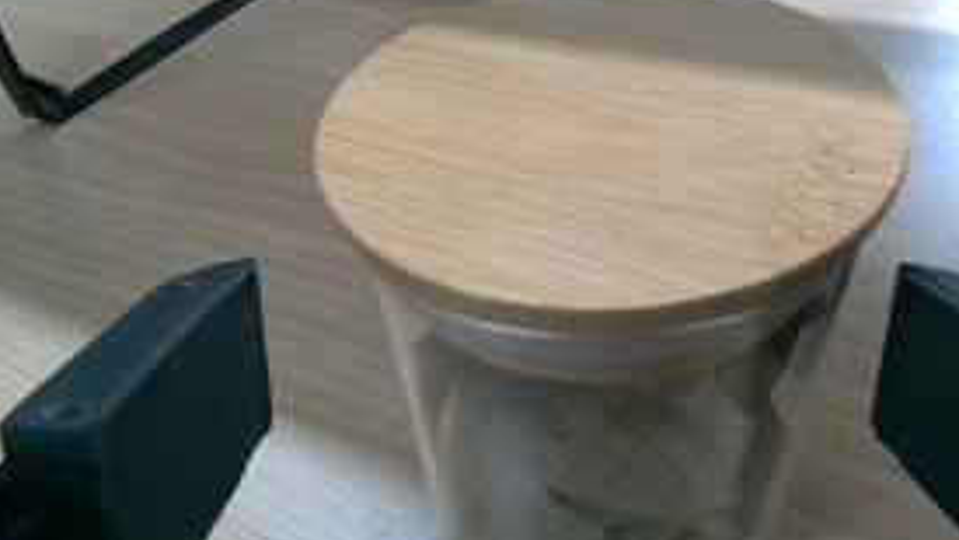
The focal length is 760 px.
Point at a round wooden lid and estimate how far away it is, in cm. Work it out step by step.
Location: (612, 151)
Edges: (319, 158), (904, 158)
Size in pixels = 904 - 319 = 585 px
Physical size ≈ 6.4 cm
Distance from the camera = focal length * physical size / size in pixels = 760 * 6.4 / 585 = 8.3 cm
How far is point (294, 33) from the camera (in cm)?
31.2
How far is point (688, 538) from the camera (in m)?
0.10
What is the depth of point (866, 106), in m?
0.08
